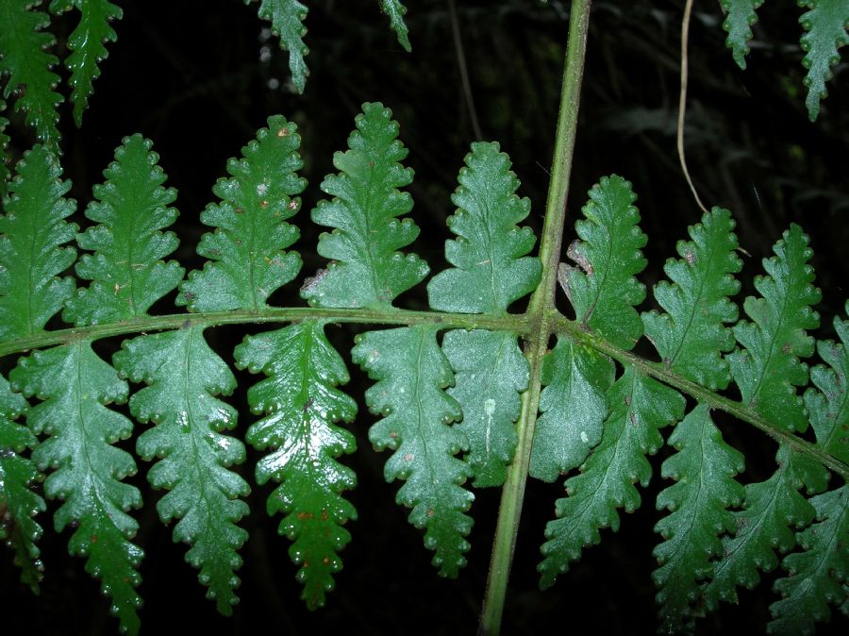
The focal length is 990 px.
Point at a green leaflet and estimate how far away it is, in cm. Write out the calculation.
Location: (302, 445)
Edge pixels: (288, 326), (322, 604)
Size in the image = sqrt((322 - 288)**2 + (604 - 326)**2) = 280 px
True size ~ 4.8 cm
Distance = focal length * true size / size in the image = 990 * 4.8 / 280 = 17.0 cm
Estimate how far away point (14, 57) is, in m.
0.163
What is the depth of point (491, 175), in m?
0.177
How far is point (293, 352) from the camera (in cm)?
17.3
